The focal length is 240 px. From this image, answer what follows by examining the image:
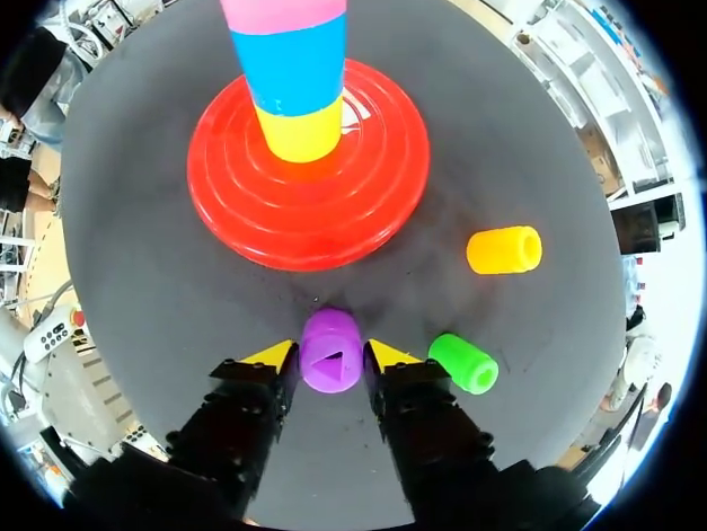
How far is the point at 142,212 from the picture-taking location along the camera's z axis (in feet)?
0.46

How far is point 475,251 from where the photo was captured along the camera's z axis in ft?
0.52

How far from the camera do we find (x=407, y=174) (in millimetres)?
140

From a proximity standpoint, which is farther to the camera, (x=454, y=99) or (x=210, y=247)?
(x=454, y=99)

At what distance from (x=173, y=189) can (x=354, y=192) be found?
5.70 inches

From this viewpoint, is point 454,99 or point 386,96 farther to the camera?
point 454,99

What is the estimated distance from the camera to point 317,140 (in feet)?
0.38

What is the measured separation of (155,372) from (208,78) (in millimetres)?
281

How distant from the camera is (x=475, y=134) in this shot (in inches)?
6.73

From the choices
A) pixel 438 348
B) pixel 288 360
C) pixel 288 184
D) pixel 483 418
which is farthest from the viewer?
pixel 483 418

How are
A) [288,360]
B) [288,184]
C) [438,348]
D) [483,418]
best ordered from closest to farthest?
[288,360] < [288,184] < [438,348] < [483,418]

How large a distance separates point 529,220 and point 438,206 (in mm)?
104

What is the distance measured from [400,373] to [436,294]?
10.0 cm

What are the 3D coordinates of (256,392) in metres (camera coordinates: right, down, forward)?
(-0.031, 0.042, 0.066)

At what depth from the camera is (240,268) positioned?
0.491 feet

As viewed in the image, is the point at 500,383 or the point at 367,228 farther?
the point at 500,383

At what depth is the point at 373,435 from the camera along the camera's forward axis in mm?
160

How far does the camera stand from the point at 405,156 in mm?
140

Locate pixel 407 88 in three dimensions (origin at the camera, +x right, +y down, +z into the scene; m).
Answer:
(0.050, -0.155, 0.164)

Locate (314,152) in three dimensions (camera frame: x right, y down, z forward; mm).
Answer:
(-22, -65, 124)

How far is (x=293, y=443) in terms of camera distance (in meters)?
0.15

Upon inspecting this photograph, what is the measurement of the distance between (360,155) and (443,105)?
11.4cm

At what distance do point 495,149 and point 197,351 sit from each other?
30.6cm
